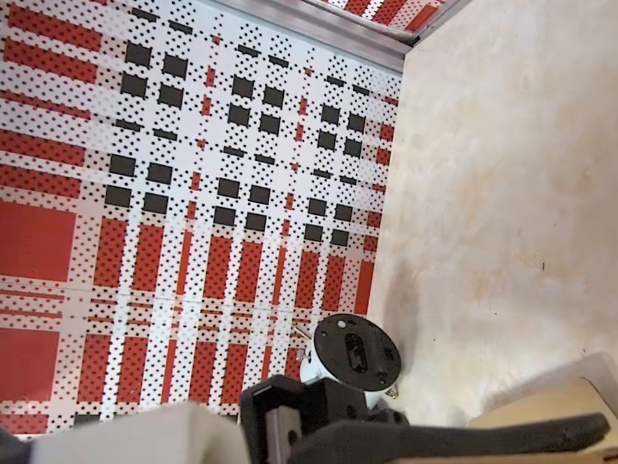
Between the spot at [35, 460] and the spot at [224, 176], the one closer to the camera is the spot at [35, 460].
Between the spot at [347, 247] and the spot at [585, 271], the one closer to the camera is the spot at [585, 271].
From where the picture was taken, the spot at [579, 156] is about 24.5 centimeters away.
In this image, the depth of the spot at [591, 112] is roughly 24.1 centimeters.
